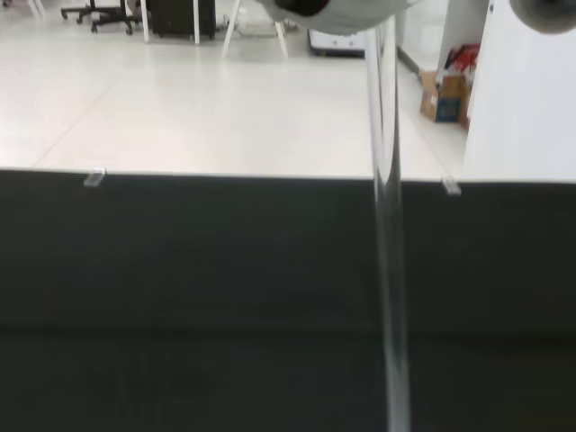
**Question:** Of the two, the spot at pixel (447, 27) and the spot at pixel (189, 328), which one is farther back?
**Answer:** the spot at pixel (447, 27)

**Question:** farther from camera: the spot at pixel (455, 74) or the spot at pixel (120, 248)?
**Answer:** the spot at pixel (455, 74)

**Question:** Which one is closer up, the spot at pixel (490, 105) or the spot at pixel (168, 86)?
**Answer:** the spot at pixel (490, 105)

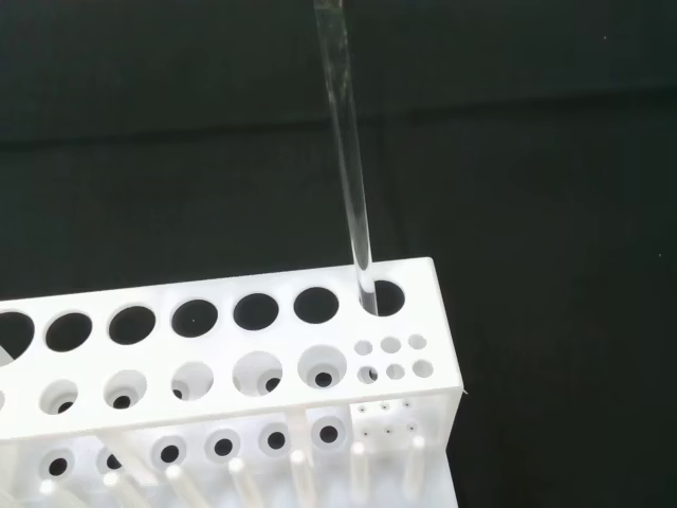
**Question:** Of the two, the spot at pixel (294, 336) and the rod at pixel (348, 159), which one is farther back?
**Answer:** the spot at pixel (294, 336)

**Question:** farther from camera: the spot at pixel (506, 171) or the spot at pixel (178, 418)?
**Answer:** the spot at pixel (506, 171)

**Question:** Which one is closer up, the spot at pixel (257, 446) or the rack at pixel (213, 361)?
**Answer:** the rack at pixel (213, 361)

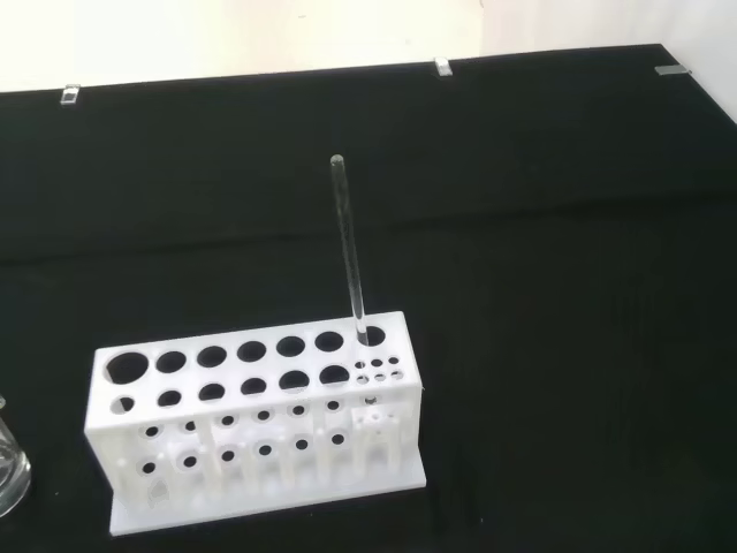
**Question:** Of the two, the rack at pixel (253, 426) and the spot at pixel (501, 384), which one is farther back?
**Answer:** the spot at pixel (501, 384)

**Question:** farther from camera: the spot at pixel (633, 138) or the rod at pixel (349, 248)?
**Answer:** the spot at pixel (633, 138)

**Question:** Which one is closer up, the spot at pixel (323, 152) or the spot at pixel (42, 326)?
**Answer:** the spot at pixel (42, 326)

